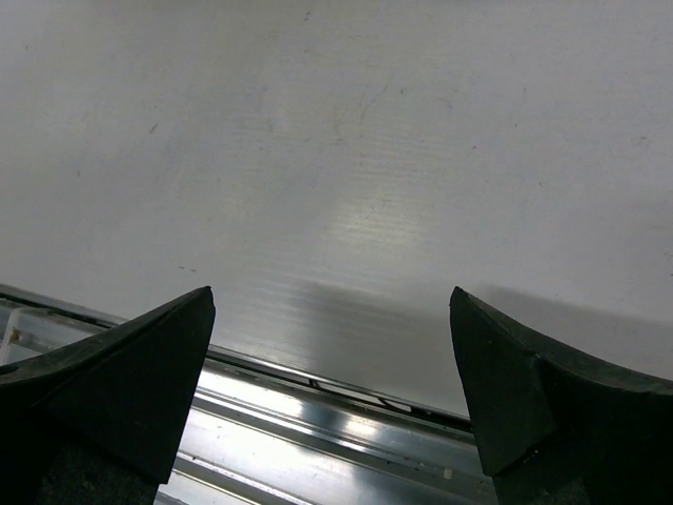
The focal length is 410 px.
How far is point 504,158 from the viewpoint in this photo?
6.89 inches

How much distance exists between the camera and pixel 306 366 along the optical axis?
18.5cm

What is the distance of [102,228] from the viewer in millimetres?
239

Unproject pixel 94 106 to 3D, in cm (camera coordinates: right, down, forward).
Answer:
(-16.0, -9.2, 26.1)

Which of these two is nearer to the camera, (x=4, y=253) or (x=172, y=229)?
(x=172, y=229)

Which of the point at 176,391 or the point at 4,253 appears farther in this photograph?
the point at 4,253

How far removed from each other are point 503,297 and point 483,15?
131mm

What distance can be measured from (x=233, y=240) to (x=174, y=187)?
52mm

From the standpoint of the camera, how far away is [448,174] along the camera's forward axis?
0.181 metres

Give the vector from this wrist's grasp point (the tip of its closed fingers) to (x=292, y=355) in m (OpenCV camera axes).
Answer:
(-0.018, 0.029, 0.039)

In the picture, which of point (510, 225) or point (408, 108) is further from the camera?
point (408, 108)

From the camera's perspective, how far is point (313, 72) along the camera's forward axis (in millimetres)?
214

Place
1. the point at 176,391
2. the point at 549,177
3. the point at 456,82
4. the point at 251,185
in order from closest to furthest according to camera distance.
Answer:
1. the point at 176,391
2. the point at 549,177
3. the point at 456,82
4. the point at 251,185

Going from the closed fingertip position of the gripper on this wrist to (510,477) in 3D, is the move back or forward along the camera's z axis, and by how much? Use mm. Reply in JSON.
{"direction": "back", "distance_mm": 55}

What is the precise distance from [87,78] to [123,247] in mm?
126

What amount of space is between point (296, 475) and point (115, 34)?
11.28 inches

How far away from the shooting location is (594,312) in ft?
0.503

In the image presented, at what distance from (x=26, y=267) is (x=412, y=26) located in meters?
0.264

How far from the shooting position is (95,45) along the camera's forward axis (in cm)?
27.3

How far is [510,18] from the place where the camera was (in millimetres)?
186

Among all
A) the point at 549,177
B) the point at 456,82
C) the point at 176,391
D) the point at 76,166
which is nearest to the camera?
the point at 176,391

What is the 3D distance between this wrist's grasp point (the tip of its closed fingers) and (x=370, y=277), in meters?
0.038

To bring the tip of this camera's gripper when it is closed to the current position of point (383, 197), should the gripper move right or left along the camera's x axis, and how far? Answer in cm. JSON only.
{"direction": "right", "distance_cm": 2.3}

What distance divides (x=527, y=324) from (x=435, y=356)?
0.124 feet

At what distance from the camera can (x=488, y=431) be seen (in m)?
0.109

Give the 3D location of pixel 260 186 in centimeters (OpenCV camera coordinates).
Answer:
(-4.3, -3.2, 21.0)

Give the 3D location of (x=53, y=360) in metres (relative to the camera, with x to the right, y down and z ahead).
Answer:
(-0.059, 0.022, 0.082)
